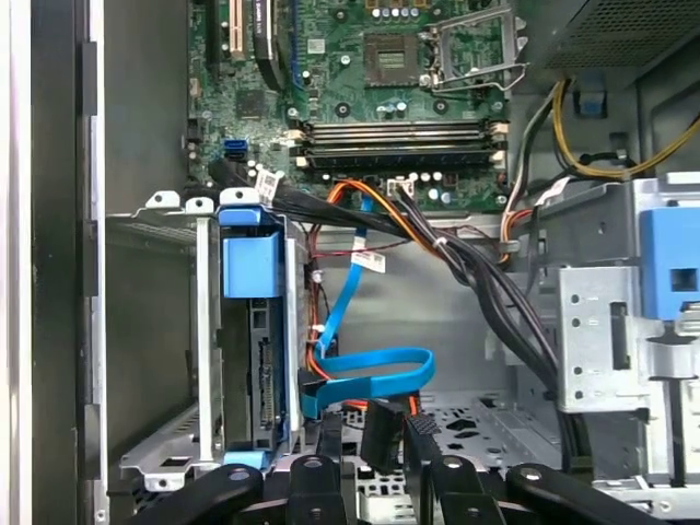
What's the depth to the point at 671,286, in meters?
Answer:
0.174 m.
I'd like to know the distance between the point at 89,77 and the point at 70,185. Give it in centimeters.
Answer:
4.8 cm.
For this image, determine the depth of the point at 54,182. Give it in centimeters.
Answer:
17.5 cm.
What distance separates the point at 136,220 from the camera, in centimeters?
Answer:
20.4 cm.
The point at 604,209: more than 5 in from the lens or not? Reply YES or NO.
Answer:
YES.
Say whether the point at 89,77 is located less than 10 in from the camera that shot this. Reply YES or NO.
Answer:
YES.
